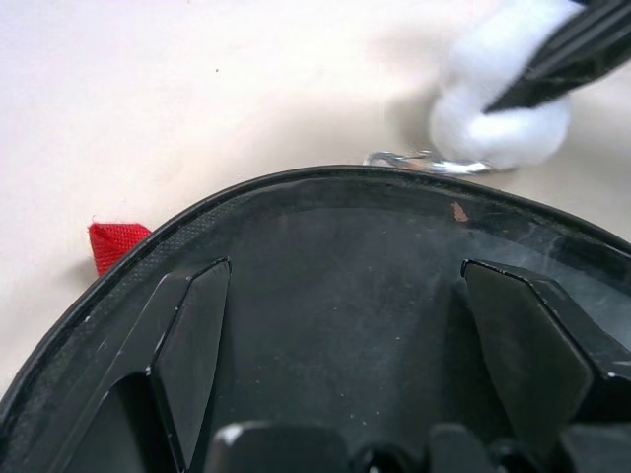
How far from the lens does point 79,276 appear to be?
0.386 feet

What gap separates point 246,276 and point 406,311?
0.149 ft

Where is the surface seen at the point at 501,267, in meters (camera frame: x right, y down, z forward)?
(0.045, 0.007, 0.092)

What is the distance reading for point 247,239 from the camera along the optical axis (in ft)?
0.386

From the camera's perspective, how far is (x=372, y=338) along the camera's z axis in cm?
10.1

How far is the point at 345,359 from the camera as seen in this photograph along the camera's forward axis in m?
0.098

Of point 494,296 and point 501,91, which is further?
point 501,91

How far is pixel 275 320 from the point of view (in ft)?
0.337

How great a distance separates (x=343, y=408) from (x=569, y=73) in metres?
0.127

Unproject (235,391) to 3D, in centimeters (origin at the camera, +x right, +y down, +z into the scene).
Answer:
(-1.9, 3.6, 9.1)

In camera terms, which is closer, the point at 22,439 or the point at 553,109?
the point at 22,439

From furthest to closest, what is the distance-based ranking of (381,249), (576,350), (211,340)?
(381,249) → (211,340) → (576,350)

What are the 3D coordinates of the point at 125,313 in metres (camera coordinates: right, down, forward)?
(-0.047, 0.019, 0.097)

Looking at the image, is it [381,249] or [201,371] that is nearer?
[201,371]

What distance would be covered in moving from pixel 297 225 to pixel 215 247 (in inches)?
1.03

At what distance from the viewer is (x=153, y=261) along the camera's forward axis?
4.22 inches

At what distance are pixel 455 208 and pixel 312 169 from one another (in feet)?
0.160

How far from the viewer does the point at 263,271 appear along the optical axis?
112 millimetres

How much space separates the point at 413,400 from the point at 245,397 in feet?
0.131

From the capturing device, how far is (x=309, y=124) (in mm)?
172

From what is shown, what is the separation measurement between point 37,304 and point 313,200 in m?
0.087

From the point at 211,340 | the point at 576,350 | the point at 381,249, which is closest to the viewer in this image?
the point at 576,350

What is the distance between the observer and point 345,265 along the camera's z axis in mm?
115
